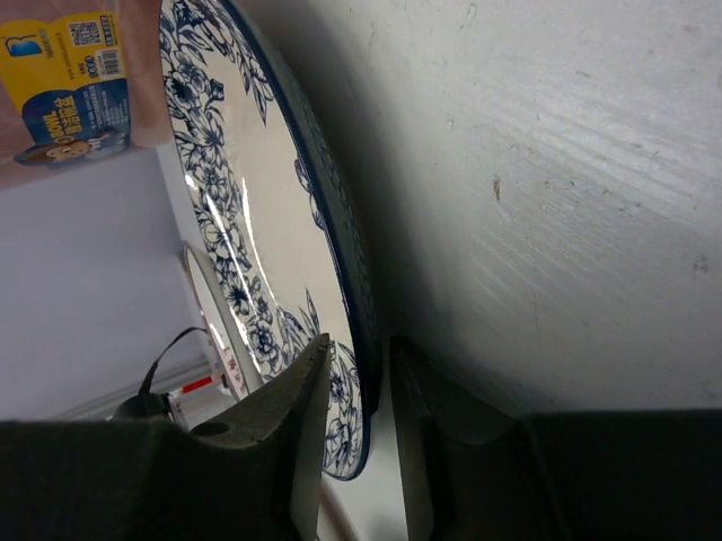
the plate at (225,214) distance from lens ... 267 millimetres
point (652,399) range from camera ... 73 millimetres
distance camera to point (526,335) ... 94 millimetres
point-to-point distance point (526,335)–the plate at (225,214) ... 215 millimetres
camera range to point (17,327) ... 712 millimetres
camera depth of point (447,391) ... 92 millimetres
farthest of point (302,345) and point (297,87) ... point (302,345)
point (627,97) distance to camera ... 61 millimetres
